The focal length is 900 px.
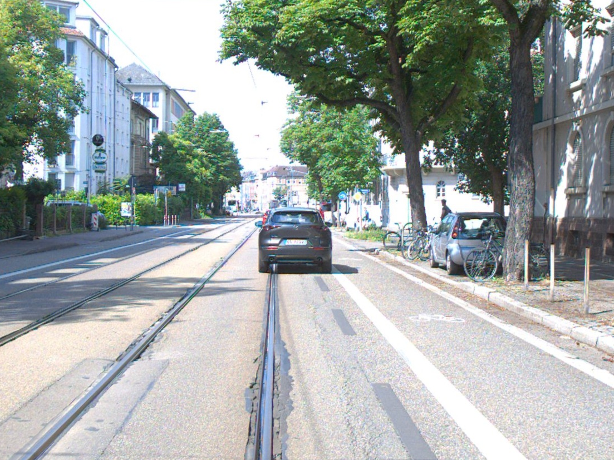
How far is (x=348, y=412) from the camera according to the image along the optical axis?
694cm

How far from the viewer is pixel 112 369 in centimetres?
881

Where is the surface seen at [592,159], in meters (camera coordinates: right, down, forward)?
(8.13, -1.90, 25.56)

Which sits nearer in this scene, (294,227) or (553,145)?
(294,227)

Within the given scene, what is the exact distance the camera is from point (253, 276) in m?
21.1

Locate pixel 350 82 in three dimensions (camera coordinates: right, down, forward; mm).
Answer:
(1441, -4634, 29442)

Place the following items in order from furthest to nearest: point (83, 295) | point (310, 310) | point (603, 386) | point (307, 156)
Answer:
point (307, 156) > point (83, 295) > point (310, 310) > point (603, 386)

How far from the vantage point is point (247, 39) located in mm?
31064

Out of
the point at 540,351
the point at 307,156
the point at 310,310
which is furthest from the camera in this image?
the point at 307,156

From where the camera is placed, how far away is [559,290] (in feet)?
54.3

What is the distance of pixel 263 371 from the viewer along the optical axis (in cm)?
878

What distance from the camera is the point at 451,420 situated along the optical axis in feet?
22.2

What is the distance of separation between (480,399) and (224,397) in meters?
2.11

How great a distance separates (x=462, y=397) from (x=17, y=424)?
3.55m

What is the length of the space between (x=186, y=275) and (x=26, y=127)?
16856 millimetres

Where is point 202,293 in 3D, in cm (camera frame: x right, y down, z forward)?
(-194, 113, 1677)

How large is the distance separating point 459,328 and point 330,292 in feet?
16.2

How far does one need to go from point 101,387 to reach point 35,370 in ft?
2.95

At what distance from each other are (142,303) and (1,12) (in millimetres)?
21253

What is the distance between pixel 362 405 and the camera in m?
7.25

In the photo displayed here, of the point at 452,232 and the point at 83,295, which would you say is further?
the point at 452,232

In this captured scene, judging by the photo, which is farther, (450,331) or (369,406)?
(450,331)

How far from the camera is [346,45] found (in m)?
28.0
